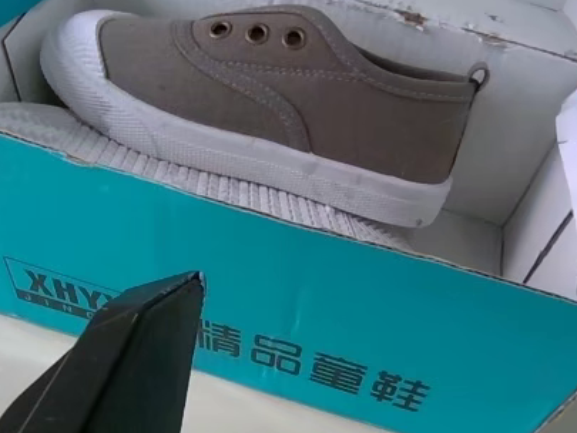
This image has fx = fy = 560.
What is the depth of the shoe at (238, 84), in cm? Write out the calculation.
Actual span ≈ 14.7 cm
Opposite edges: (51, 32), (457, 146)
Span in the image = sqrt((457 - 51)^2 + (146 - 32)^2) = 422 px
Depth = focal length * actual span / span in the image = 560 * 14.7 / 422 = 19.5 cm
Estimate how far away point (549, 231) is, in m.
0.20
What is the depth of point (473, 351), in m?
0.15
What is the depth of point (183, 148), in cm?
19.3
